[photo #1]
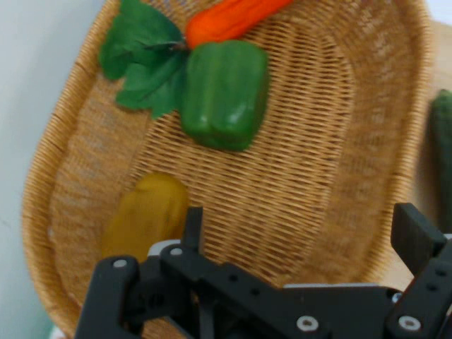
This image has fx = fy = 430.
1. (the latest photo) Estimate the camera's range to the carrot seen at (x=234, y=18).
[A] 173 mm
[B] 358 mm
B
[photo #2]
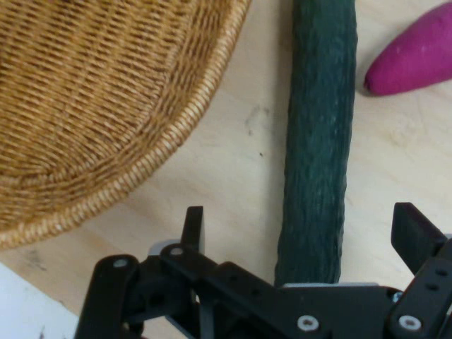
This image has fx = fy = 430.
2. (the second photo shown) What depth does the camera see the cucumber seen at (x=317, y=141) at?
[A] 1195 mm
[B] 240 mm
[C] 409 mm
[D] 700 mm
B
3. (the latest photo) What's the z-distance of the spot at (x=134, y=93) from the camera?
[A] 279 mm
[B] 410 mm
A
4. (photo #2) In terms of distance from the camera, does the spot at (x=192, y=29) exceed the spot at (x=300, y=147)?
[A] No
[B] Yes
B
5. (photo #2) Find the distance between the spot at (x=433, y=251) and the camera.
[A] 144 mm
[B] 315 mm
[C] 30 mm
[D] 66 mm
A
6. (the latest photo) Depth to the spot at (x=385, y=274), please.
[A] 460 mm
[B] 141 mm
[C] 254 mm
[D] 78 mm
C
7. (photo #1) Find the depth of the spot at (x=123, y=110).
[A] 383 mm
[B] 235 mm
A
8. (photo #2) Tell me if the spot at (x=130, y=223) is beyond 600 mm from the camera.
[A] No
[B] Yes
A
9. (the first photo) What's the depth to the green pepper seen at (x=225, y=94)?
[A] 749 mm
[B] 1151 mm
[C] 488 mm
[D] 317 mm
D
